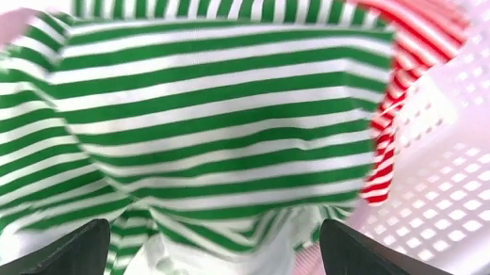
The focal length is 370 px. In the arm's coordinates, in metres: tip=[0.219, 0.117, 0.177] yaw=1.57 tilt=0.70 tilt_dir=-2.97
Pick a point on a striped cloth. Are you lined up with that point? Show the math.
Striped cloth: pixel (215, 102)
Where the gripper would land, going straight down: (215, 226)
Offset right in the picture ≈ 0.001 m
Offset up in the picture ≈ 0.050 m
Picture right, in the arm's axes = (cos(yaw), sin(yaw)) = (cos(1.57), sin(1.57)) = (0.001, 1.000)
Picture up, in the arm's axes = (-sin(yaw), cos(yaw)) = (-1.000, 0.001)
Move = offset right * picture right + offset up * picture up = 0.001 * (0.001, 1.000) + 0.050 * (-1.000, 0.001) = (-0.050, 0.001) m
New position = tip + move = (0.219, 0.117) + (-0.050, 0.001) = (0.169, 0.118) m
Length of the move = sqrt((-0.050)^2 + 0.001^2) = 0.050 m
Lined up (within 0.02 m)? 0.050 >= 0.02, so no
